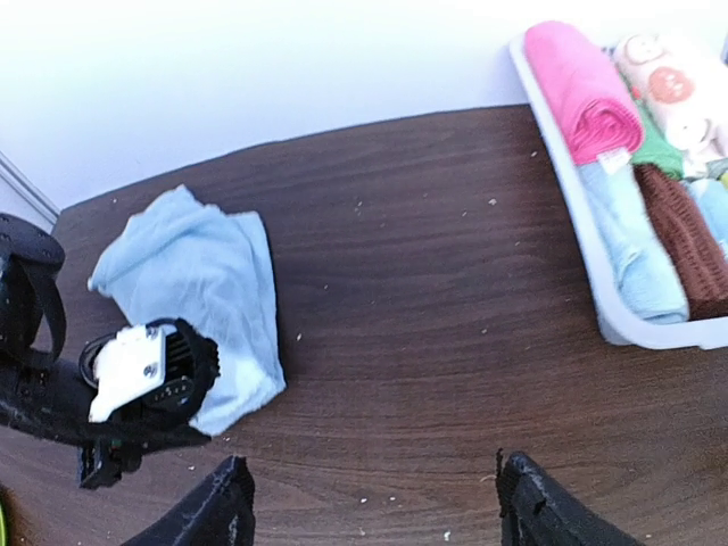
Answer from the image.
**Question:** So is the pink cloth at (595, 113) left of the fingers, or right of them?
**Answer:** Right

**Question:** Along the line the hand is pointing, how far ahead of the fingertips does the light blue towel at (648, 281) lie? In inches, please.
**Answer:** 4.7 in

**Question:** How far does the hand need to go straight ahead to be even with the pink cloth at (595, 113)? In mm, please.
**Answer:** 199 mm

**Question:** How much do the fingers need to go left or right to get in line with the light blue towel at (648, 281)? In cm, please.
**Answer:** 17.6 cm right

